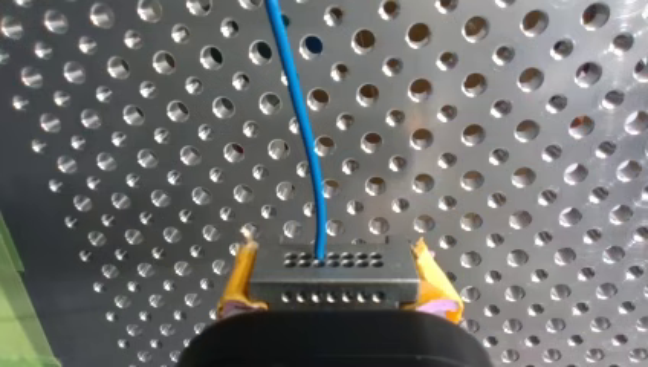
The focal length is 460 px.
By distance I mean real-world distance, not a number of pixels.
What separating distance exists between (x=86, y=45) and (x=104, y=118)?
0.030m

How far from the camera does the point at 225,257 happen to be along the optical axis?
22.7 cm

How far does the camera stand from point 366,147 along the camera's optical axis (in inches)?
7.65

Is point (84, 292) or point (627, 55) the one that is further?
point (84, 292)

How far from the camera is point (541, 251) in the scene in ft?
0.673

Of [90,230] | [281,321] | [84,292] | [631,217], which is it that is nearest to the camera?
[281,321]

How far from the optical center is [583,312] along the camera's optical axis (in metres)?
0.218

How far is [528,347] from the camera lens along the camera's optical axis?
0.231 metres

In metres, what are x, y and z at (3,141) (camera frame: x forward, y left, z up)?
(0.210, 0.147, 0.025)

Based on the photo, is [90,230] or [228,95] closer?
[228,95]

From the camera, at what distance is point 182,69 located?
0.608 feet

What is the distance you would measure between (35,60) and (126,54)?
0.040 meters

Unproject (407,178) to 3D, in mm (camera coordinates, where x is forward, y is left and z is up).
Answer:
(196, -35, 8)

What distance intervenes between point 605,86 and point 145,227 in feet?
0.674

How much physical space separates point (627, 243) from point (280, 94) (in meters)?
0.161

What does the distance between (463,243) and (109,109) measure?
0.544 ft

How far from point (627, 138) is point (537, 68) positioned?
0.047 metres

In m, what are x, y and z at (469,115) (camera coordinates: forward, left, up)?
(0.181, -0.056, 0.032)

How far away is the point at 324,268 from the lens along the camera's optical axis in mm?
116

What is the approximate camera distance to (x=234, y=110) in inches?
7.52

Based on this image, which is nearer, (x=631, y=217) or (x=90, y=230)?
(x=631, y=217)

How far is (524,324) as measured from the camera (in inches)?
8.87

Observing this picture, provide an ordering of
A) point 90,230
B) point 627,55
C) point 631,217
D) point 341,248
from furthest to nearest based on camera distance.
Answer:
point 90,230, point 631,217, point 627,55, point 341,248
